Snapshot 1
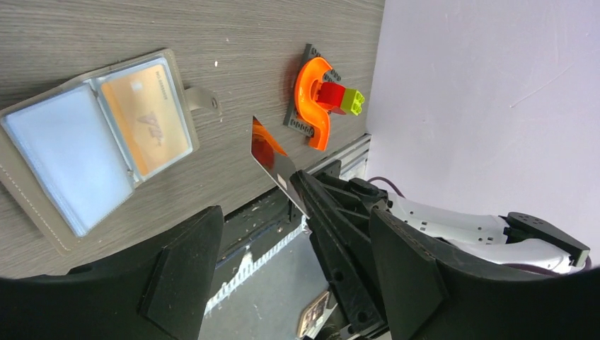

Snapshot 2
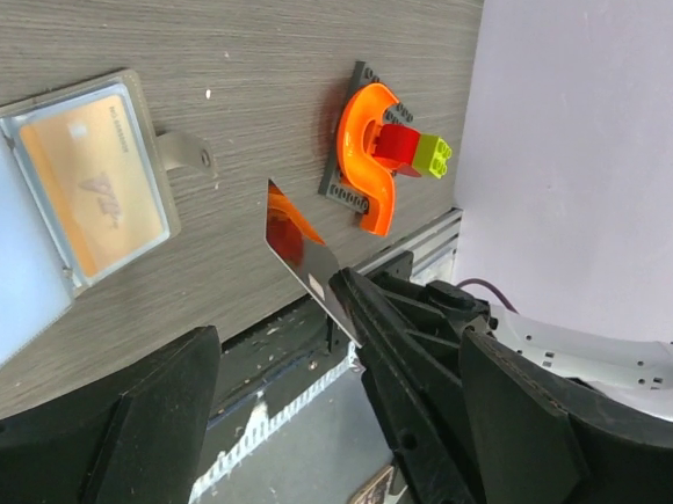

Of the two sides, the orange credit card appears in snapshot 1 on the left.
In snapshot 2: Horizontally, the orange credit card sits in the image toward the left.
